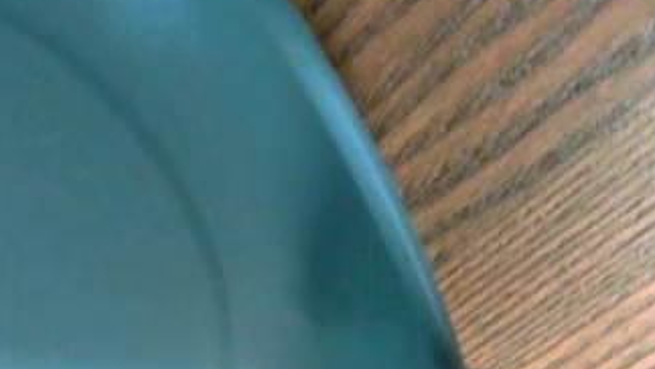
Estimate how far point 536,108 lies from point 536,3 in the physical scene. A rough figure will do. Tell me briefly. The real-world distance between point 536,3 and point 536,108 is approximately 14 mm.
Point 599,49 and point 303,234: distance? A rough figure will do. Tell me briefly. The distance separating point 599,49 and point 303,234 is roughly 49 mm.
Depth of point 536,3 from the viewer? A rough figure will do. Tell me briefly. Relative to the camera, point 536,3 sits at a depth of 85 mm.
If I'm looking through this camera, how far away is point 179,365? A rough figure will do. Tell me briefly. Looking through the camera, point 179,365 is about 114 mm away.
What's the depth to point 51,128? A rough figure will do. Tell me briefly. The distance from the camera to point 51,128 is 105 mm.
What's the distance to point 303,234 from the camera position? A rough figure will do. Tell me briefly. The camera sees point 303,234 at a depth of 99 mm.
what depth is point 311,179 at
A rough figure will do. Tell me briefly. The estimated depth of point 311,179 from the camera is 96 mm.
